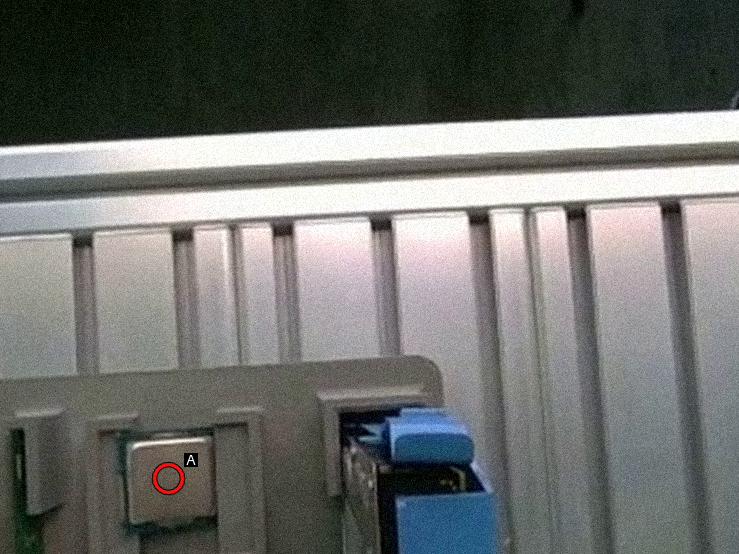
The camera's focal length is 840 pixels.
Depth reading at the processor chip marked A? 303 mm
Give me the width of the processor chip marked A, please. 31 mm
